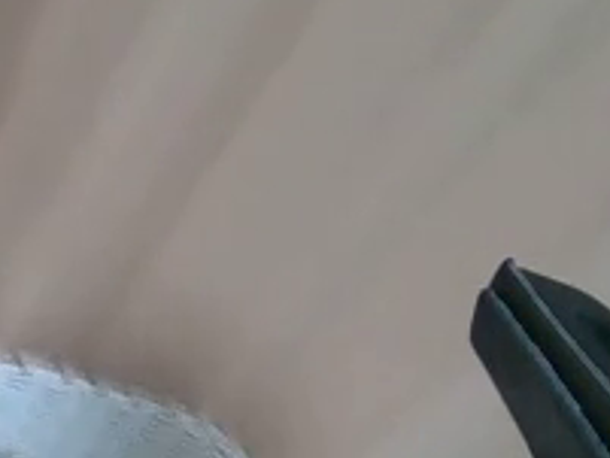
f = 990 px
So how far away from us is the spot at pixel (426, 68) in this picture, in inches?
29.9 inches
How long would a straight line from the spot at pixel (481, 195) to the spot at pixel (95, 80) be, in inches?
12.4 inches
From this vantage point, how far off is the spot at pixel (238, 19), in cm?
71.9 centimetres
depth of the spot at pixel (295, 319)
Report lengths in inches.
36.8 inches
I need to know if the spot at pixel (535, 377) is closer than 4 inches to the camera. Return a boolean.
false
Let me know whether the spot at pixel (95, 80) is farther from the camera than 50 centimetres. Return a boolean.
true
